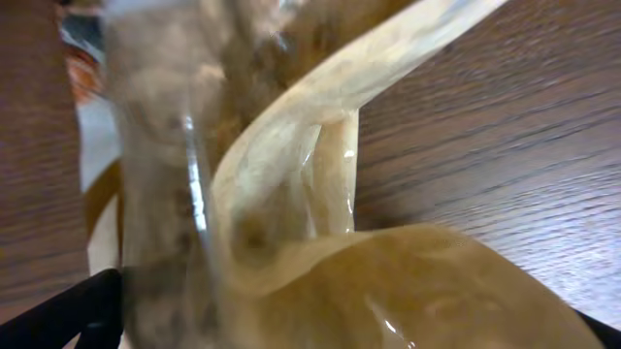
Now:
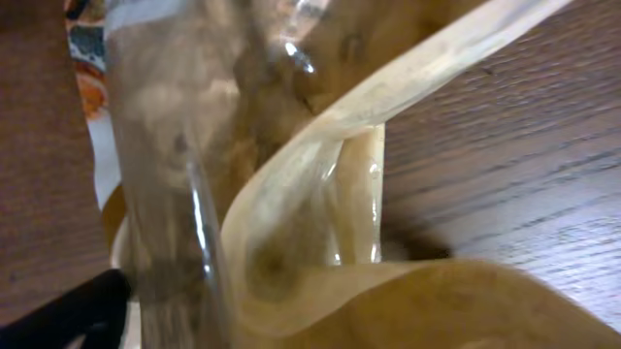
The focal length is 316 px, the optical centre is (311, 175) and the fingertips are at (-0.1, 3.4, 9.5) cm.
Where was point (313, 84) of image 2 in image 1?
[292, 70]
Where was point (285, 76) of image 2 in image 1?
[267, 62]
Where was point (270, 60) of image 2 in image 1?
[254, 48]
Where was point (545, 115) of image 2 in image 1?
[500, 89]
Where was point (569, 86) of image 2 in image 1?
[520, 63]
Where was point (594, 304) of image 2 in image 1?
[546, 264]
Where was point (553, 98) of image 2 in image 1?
[506, 73]
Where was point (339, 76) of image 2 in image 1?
[312, 61]
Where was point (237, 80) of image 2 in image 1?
[223, 66]
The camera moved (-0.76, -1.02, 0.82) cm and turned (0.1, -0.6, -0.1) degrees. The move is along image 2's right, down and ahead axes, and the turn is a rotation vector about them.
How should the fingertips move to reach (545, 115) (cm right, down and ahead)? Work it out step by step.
Same point in image 1: (500, 89)
Lens distortion: small
Corrected for the turn = (500, 89) rotated by (-0.1, 0.6, 0.1) degrees = (505, 89)
Disparity in x = 505 − 545 = -40 px
Pixels from centre = 505 − 311 = 194 px
Depth = (focal length × move right − pixels from centre × move ahead) / disparity = (316 × (-0.76) − 194 × 0.82) / (-40) = (-240.16 − 159.08) / (-40) = -399.24 / (-40) = 10.0 cm
Right of the camera = (x − centre x) × depth / focal length = (545 − 311) × 10.0 / 316 = 7.4 cm
Down from the camera = (y − centre y) × depth / focal length = (115 − 175) × 10.0 / 316 = -1.9 cm
From the fingertips = (right, down, depth) − fingertips = (7.4, -1.9, 10.0) − (-0.1, 3.4, 9.5) = (7.5, -5.3, 0.5) cm
Would the fingertips close on that exact spot? no
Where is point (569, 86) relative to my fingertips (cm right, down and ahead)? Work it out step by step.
Same point in image 1: (520, 63)
Lens distortion: small
Corrected for the turn = (520, 63) rotated by (-0.1, 0.6, 0.1) degrees = (525, 63)
Disparity in x = 525 − 569 = -44 px
Pixels from centre = 525 − 311 = 214 px
Depth = (focal length × move right − pixels from centre × move ahead) / disparity = (316 × (-0.76) − 214 × 0.82) / (-44) = (-240.16 − 175.48) / (-44) = -415.64 / (-44) = 9.4 cm
Right of the camera = (x − centre x) × depth / focal length = (569 − 311) × 9.4 / 316 = 7.7 cm
Down from the camera = (y − centre y) × depth / focal length = (86 − 175) × 9.4 / 316 = -2.6 cm
From the fingertips = (right, down, depth) − fingertips = (7.7, -2.6, 9.4) − (-0.1, 3.4, 9.5) = (7.8, -6.0, -0.1) cm
Would the fingertips close on that exact spot? no
